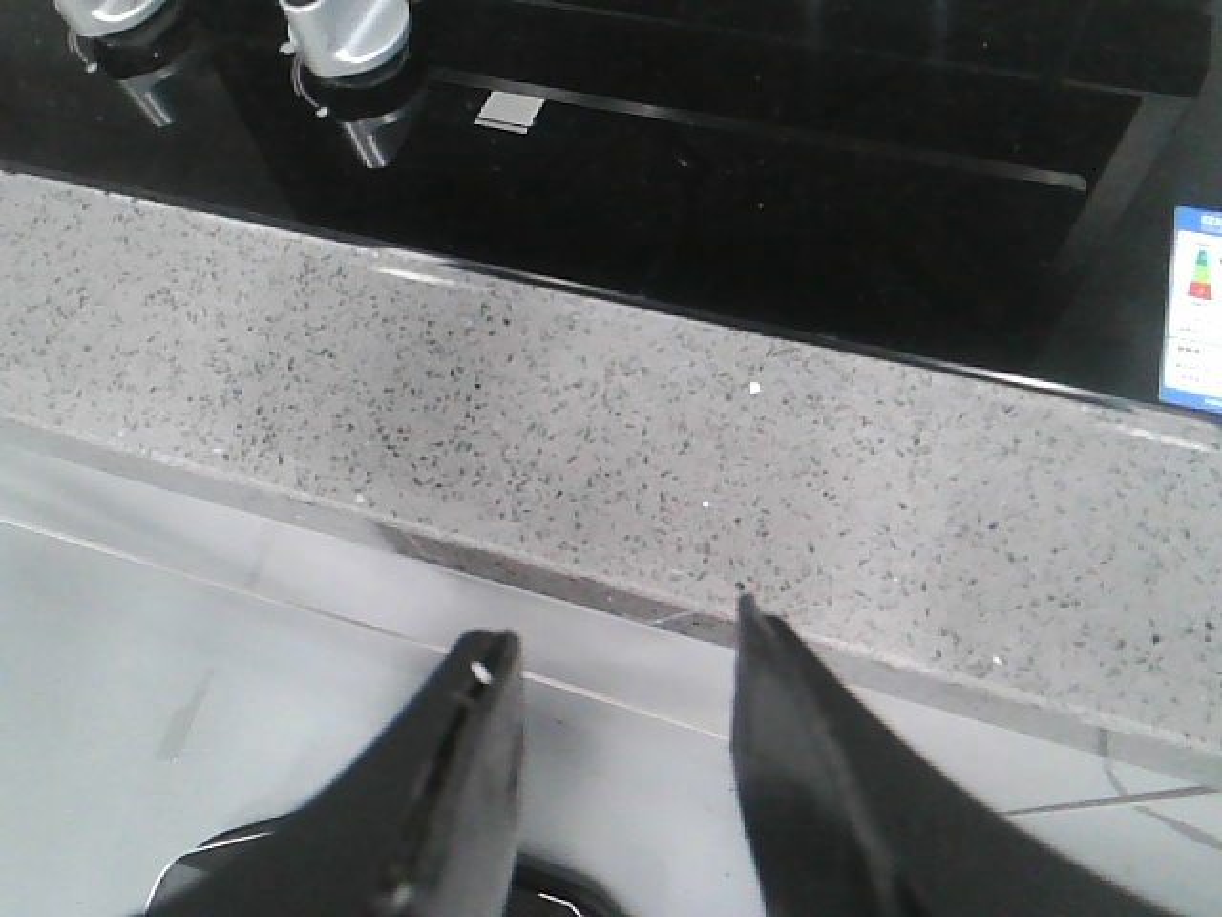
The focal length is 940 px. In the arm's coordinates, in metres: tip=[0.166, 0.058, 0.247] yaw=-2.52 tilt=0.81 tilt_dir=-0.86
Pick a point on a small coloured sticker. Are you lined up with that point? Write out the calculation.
Small coloured sticker: pixel (1196, 304)
Going straight down, the gripper lands at: (681, 793)
Offset right in the image ≈ 0.152 m
Offset up in the image ≈ 0.124 m
Image right, in the arm's axes = (cos(yaw), sin(yaw)) = (cos(-2.52), sin(-2.52)) = (-0.813, -0.582)
Image up, in the arm's axes = (-sin(yaw), cos(yaw)) = (0.582, -0.813)
Move = offset right × image right + offset up × image up = 0.152 × (-0.813, -0.582) + 0.124 × (0.582, -0.813) = (-0.051, -0.189) m
Goal = tip + move = (0.166, 0.058) + (-0.051, -0.189) = (0.115, -0.131) m
Length of the move = √((-0.051)² + (-0.189)²) = 0.196 m
Lined up (within 0.02 m)? 0.196 ≥ 0.02, so no
